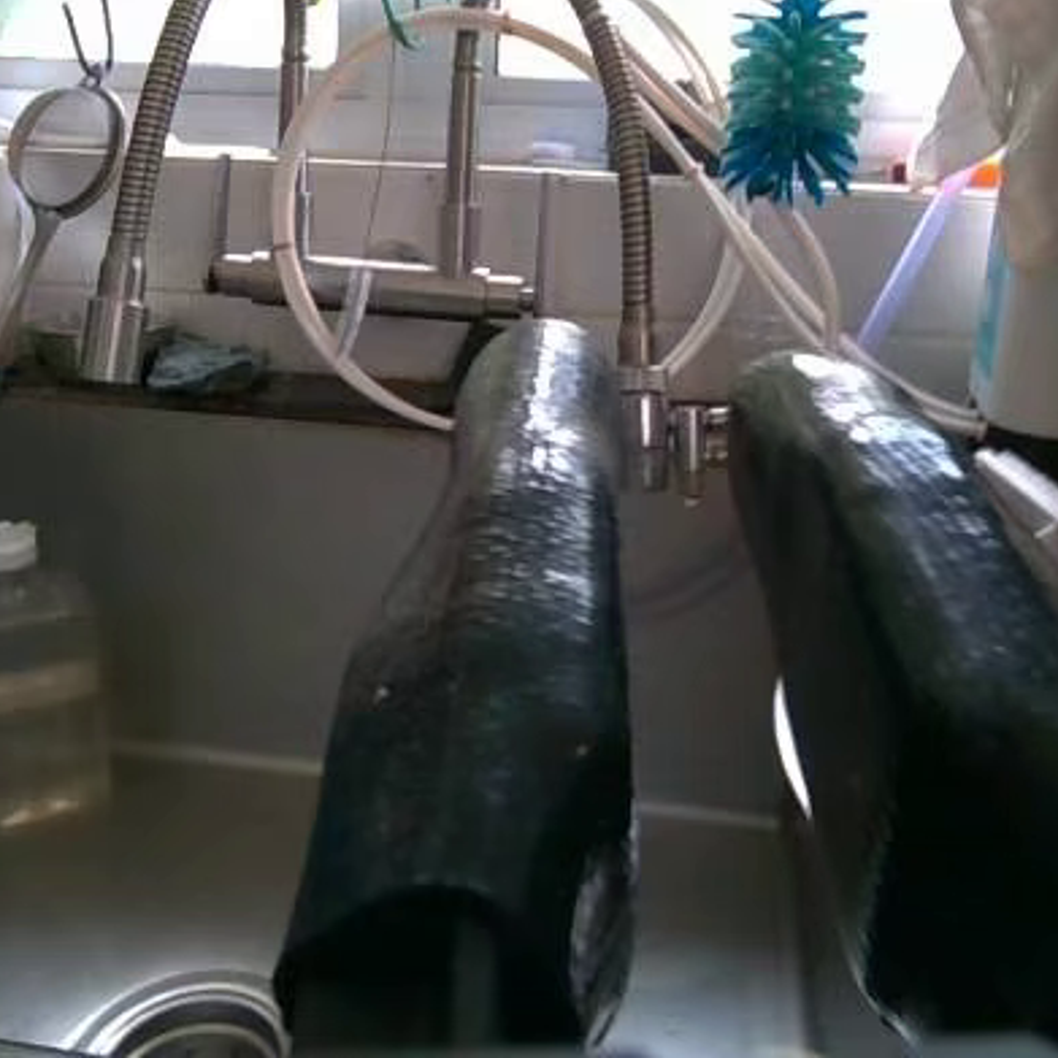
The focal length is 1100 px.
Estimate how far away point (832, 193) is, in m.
0.570
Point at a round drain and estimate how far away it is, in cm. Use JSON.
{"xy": [204, 1016], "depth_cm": 48.3}
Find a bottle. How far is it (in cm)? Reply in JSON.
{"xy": [23, 667], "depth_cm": 57.5}
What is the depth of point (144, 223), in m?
0.438
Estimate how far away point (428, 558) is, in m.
0.066
